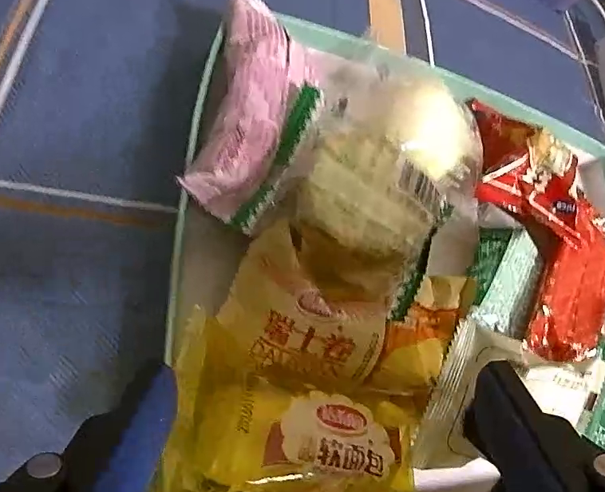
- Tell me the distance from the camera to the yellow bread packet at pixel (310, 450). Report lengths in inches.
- approximately 5.4in
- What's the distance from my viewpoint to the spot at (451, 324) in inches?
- approximately 7.5in
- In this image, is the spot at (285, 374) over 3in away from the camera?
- yes
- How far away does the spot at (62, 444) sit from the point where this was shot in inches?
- approximately 6.2in
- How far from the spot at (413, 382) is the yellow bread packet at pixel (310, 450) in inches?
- approximately 2.3in
